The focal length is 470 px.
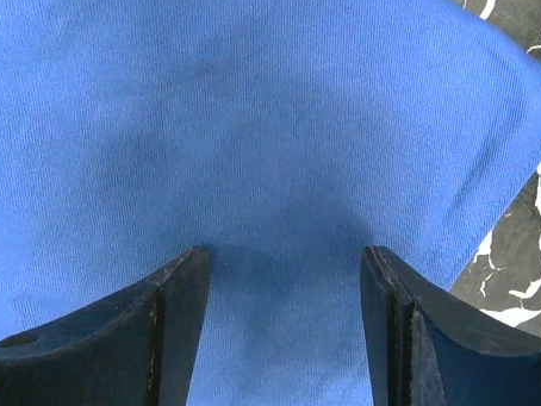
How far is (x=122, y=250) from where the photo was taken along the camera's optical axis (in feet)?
0.489

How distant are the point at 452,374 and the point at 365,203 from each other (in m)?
0.094

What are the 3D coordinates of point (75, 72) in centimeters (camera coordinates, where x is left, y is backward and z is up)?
(5.2, -13.0, 3.5)

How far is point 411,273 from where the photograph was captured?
11.2cm

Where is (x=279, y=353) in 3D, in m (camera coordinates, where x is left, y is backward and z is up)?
(-0.003, -0.167, -0.053)

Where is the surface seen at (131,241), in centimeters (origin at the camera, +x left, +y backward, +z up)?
(4.3, -14.8, -1.2)

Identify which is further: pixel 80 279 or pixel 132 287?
pixel 80 279

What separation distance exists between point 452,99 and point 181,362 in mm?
107

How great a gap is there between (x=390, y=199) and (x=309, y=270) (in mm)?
36

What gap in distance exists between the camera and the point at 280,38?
0.131 meters

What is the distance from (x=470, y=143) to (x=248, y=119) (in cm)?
7.1

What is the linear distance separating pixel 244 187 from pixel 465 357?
0.322 feet

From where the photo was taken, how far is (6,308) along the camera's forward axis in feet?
0.503

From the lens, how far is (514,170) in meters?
0.149

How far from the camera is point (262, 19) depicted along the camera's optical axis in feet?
0.423

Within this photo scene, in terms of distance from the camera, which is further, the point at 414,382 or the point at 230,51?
the point at 230,51

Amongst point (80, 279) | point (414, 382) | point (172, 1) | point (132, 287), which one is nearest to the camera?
point (414, 382)

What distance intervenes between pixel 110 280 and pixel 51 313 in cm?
2.2

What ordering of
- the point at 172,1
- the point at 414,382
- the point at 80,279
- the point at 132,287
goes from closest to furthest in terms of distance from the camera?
the point at 414,382
the point at 132,287
the point at 172,1
the point at 80,279

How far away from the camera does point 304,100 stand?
0.137 m

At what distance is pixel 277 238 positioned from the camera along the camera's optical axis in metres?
0.152

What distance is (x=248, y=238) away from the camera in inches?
5.94

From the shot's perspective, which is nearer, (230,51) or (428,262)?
(230,51)
